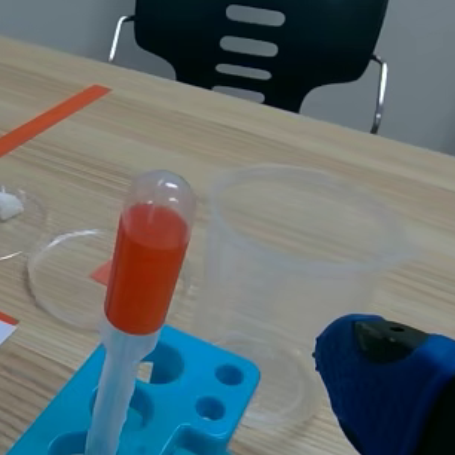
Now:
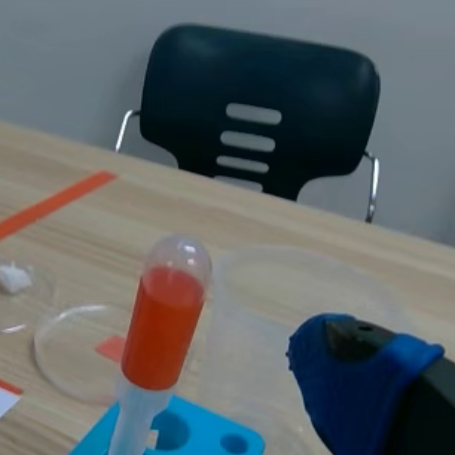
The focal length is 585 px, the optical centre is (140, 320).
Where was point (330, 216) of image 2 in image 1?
[334, 128]
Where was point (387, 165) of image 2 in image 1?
[396, 70]
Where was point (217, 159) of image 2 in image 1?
[217, 67]
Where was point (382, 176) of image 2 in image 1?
[391, 81]
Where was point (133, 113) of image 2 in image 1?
[127, 19]
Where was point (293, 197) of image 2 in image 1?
[296, 107]
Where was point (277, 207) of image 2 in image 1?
[278, 120]
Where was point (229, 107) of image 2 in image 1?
[229, 9]
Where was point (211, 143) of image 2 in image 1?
[210, 49]
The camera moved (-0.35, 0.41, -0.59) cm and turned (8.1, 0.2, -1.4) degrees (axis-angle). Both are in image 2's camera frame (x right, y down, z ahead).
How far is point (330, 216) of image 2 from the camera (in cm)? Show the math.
In image 1: (334, 128)
Lens distortion: small
With the camera's turn undone = (334, 128) rotated by (-8.1, -0.2, 1.4) degrees = (329, 221)
Parallax in y = 221 - 216 = 5 px, too small to triangulate
Estimated depth ≈ 56.3 cm
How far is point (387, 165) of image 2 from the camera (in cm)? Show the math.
In image 1: (396, 70)
Lens distortion: too large to triangulate
Estimated depth ≈ 149.6 cm
